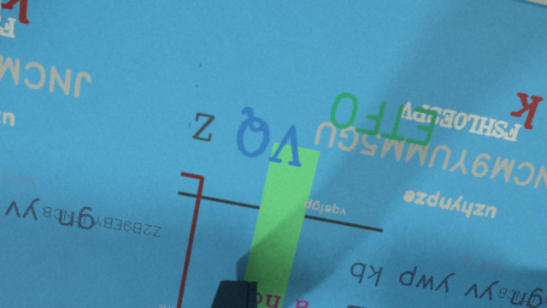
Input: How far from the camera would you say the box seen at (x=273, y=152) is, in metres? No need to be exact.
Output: 0.11 m
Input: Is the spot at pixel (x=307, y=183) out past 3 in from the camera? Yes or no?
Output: yes
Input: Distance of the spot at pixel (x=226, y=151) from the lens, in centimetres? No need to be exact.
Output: 11 cm
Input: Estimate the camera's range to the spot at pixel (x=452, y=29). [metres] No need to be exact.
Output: 0.11 m
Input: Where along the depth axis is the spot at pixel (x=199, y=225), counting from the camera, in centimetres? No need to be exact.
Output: 12 cm
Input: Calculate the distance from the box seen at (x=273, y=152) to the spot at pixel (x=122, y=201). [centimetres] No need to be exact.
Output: 4 cm
